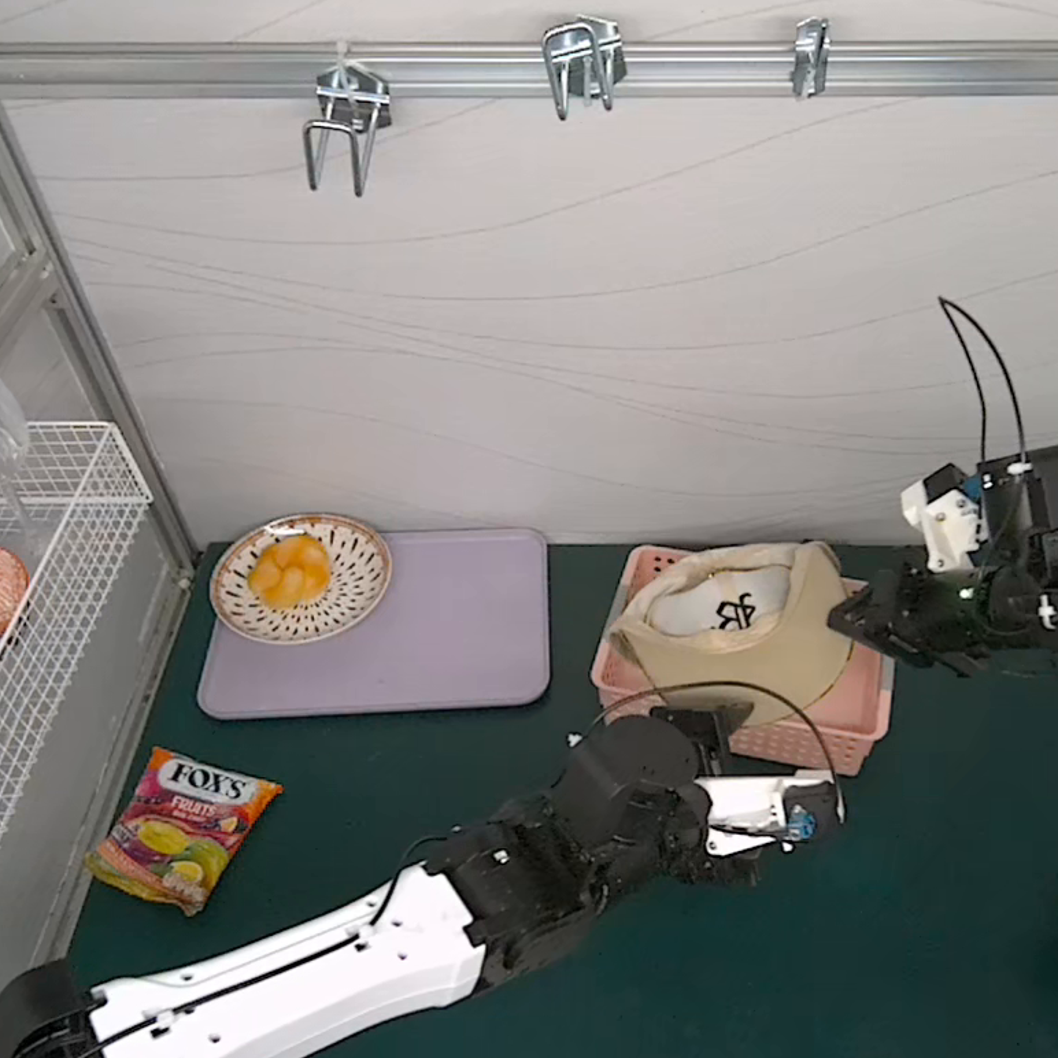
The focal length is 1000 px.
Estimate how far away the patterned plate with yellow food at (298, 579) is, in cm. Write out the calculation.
Real size ≈ 20.4 cm
Opposite edges: (208, 579), (388, 579)
Apparent size = 388 - 208 = 180 px
Distance from the camera = focal length · real size / apparent size = 1000 · 20.4 / 180 = 113.3 cm
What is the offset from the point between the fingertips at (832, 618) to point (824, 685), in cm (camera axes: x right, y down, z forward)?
-1.2, 5.2, -2.7
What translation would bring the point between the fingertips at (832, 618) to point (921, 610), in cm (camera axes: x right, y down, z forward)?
4.0, -0.4, -10.1
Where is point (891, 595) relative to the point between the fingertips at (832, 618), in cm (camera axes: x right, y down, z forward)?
1.7, -1.4, -10.8
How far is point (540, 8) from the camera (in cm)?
80.9
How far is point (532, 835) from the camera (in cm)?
59.3
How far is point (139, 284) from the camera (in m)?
0.989
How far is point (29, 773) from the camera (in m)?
0.652
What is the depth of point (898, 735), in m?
0.972
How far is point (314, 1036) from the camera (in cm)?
48.2
